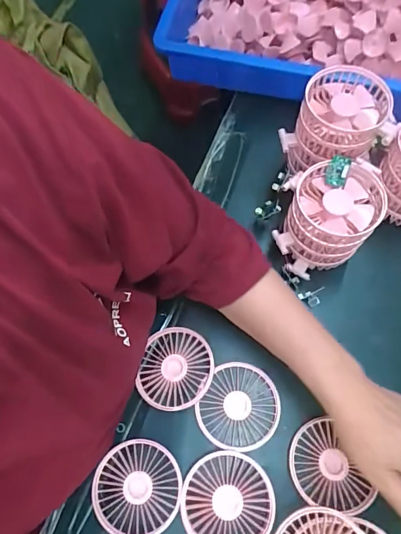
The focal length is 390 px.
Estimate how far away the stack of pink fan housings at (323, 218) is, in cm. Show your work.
Edge pixels: (331, 159), (331, 268)
True span ≈ 12.5 cm
Span in pixels = 268 − 159 = 109 px
Distance from the camera = focal length × true span ÷ span in pixels = 390 × 12.5 ÷ 109 = 44.7 cm
